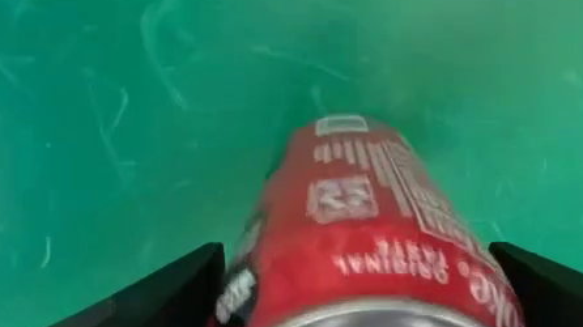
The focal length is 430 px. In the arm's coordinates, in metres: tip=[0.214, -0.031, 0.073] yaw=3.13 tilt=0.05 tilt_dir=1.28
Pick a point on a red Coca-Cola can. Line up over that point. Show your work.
Red Coca-Cola can: at (366, 285)
Spot straight below the gripper: (368, 267)
Offset right in the picture ≈ -0.004 m
Offset up in the picture ≈ 0.020 m (as if seen from straight overhead; perspective puts the point's pixel below the landing spot)
Picture right, in the arm's axes = (cos(yaw), sin(yaw)) = (cos(3.13), sin(3.13)) = (-1.000, 0.012)
Picture up, in the arm's axes = (-sin(yaw), cos(yaw)) = (-0.012, -1.000)
Move = offset right × picture right + offset up × picture up = -0.004 × (-1.000, 0.012) + 0.020 × (-0.012, -1.000) = (0.004, -0.020) m
Goal = tip + move = (0.214, -0.031) + (0.004, -0.020) = (0.218, -0.051) m
Length of the move = √(0.004² + (-0.020)²) = 0.02040 m
Lined up before the move (within 0.02 m)? 0.02040 ≥ 0.02, so no
